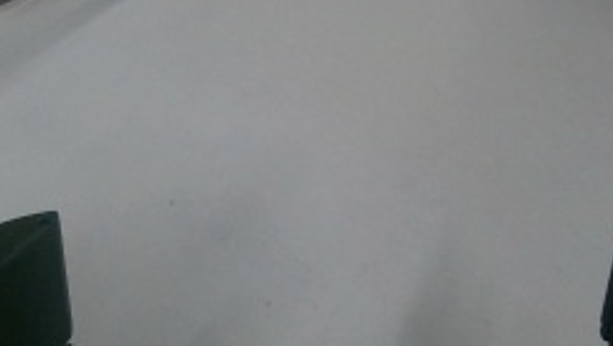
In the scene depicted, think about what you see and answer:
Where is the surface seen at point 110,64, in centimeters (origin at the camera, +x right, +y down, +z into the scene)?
(-6.6, -3.6, 18.4)

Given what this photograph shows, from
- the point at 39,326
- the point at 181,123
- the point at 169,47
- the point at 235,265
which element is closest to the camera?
the point at 39,326

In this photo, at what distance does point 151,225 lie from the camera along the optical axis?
0.480ft

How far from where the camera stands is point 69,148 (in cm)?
15.8

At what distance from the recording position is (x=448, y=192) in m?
0.172

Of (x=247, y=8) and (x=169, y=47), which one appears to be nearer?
(x=169, y=47)

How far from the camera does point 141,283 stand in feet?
0.442

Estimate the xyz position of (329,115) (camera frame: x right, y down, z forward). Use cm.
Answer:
(0.7, -1.9, 18.5)

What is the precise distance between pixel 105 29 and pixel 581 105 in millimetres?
178

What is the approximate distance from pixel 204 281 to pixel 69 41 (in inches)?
4.11

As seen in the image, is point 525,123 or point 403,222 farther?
point 525,123

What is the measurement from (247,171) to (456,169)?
0.067 meters

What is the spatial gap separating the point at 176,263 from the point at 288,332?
3.4 cm

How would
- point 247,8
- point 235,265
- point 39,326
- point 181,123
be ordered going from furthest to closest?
point 247,8 > point 181,123 > point 235,265 > point 39,326

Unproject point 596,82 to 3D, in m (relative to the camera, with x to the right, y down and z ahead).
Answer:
(0.115, -0.036, 0.224)

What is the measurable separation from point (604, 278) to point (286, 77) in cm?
11.8

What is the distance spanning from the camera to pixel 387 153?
17.9 cm

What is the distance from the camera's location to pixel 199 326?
13.0 cm

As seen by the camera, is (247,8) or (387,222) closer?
(387,222)

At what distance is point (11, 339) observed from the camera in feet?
0.229

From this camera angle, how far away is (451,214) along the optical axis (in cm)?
16.6

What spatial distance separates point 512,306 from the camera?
5.87 inches

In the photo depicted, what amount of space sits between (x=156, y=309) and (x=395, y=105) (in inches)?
4.26
